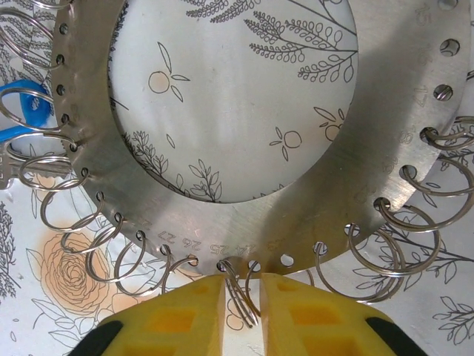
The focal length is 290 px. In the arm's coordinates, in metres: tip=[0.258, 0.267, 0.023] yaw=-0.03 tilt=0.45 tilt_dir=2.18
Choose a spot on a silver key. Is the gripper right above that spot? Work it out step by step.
Silver key: pixel (10, 165)
Going straight down, the gripper lands at: (249, 277)
Gap right in the picture ≈ -0.107 m
Gap up in the picture ≈ 0.040 m
Picture right, in the arm's axes = (cos(yaw), sin(yaw)) = (cos(-0.03), sin(-0.03)) = (1.000, -0.030)
Picture up, in the arm's axes = (-sin(yaw), cos(yaw)) = (0.030, 1.000)
Move = gap right × picture right + gap up × picture up = -0.107 × (1.000, -0.030) + 0.040 × (0.030, 1.000) = (-0.106, 0.043) m
New position = tip + move = (0.258, 0.267) + (-0.106, 0.043) = (0.152, 0.310) m
Length of the move = √((-0.106)² + 0.043²) = 0.114 m
Lined up (within 0.02 m)? 0.114 ≥ 0.02, so no
